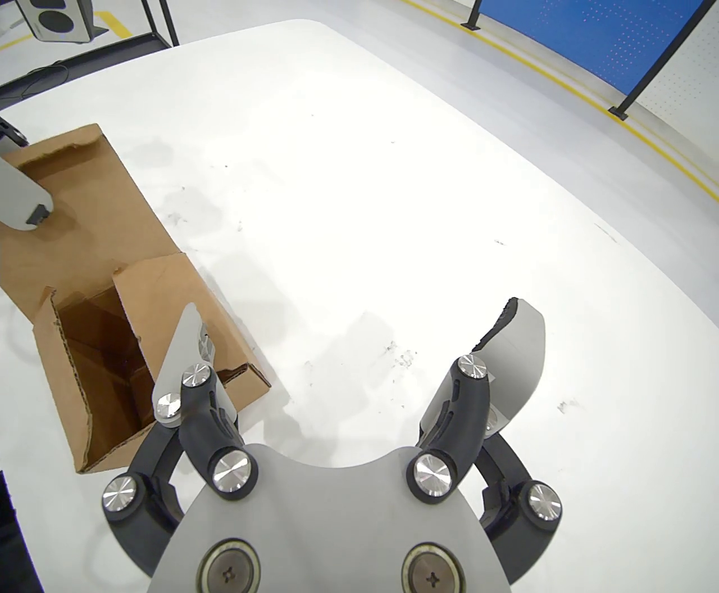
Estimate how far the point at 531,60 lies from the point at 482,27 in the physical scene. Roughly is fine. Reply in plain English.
approx 530 mm
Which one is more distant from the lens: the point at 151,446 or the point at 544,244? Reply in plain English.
I'd go with the point at 544,244.
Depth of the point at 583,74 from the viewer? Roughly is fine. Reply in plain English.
It's roughly 1674 mm from the lens.
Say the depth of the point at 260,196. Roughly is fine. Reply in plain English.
Close to 284 mm.
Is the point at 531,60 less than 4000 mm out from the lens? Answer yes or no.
Yes
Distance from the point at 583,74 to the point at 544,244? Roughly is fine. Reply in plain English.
They're about 2628 mm apart.
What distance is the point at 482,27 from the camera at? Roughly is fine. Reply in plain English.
Approximately 1987 mm.
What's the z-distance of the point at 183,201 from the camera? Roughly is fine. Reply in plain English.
Its depth is about 277 mm.
